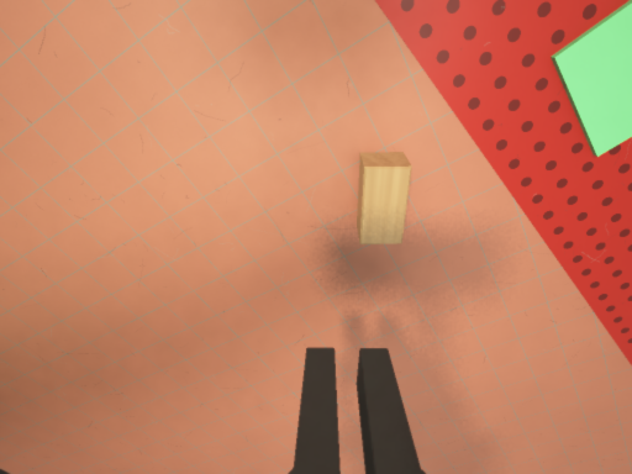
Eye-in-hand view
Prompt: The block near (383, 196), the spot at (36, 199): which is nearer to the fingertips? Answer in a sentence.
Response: My pick is the block near (383, 196).

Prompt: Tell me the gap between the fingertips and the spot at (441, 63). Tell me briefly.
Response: Something like 12.6 cm.

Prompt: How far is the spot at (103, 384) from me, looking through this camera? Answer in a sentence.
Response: It's roughly 26.2 cm from the lens.

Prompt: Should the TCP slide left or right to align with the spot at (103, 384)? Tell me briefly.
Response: Should be left.

